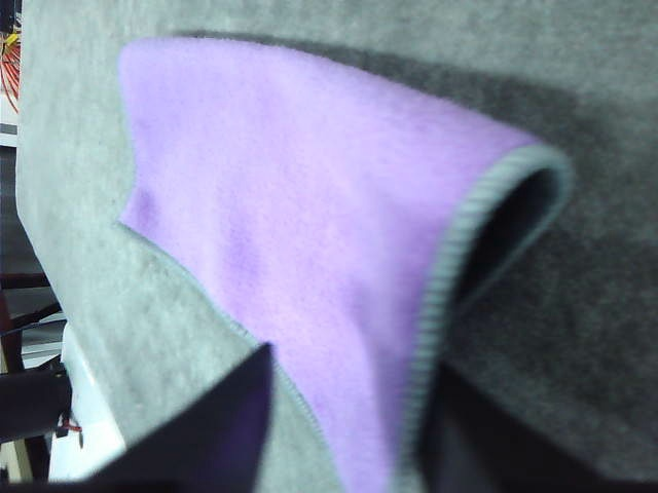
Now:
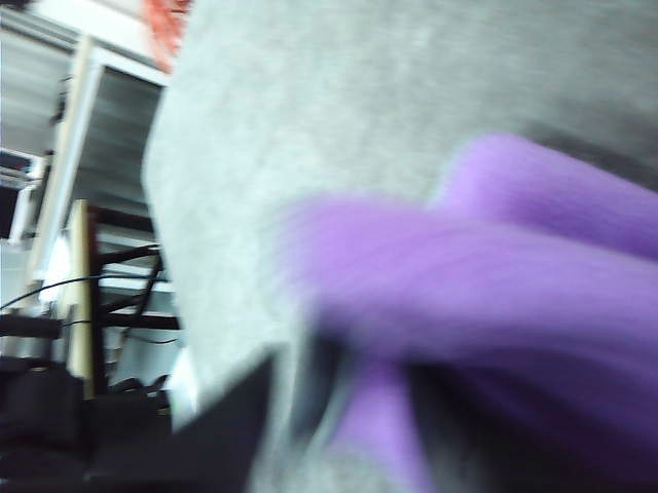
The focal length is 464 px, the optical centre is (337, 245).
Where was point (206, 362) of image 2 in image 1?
[77, 313]
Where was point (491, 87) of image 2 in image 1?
[156, 23]
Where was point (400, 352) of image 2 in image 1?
moved
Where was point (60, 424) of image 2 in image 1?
out of view
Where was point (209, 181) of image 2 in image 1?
[54, 180]
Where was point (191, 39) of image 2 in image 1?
[24, 79]
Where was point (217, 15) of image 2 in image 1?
[36, 52]
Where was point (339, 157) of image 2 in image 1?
[111, 109]
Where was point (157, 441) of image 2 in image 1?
on the gripper
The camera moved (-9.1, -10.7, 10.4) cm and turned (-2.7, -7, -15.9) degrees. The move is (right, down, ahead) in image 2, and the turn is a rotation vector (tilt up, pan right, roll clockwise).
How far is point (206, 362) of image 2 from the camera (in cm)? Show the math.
Match in image 1: (77, 313)
Lens distortion: small
With the camera's turn undone = (77, 313) rotated by (2.7, 7, 15.9) degrees = (142, 226)
Disparity in y = 226 - 362 = -136 px
Pixels from centre = 226 - 245 = -19 px
Depth = (focal length * move down - pixels from centre * move ahead) / disparity = (464 * (-10.7) - (-19) * 10.4) / (-136) = (-4964.8 - (-197.6)) / (-136) = -4767.2 / (-136) = 35.1 cm
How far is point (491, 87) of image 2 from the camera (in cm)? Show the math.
Match in image 1: (156, 23)
Lens distortion: small
With the camera's turn undone = (156, 23) rotated by (2.7, 7, 15.9) degrees = (283, -30)
Disparity in x = 283 - 491 = -208 px
Pixels from centre = 283 - 337 = -54 px
Depth = (focal length * move right - pixels from centre * move ahead) / disparity = (464 * (-9.1) - (-54) * 10.4) / (-208) = (-4222.4 - (-561.6)) / (-208) = -3660.8 / (-208) = 17.6 cm
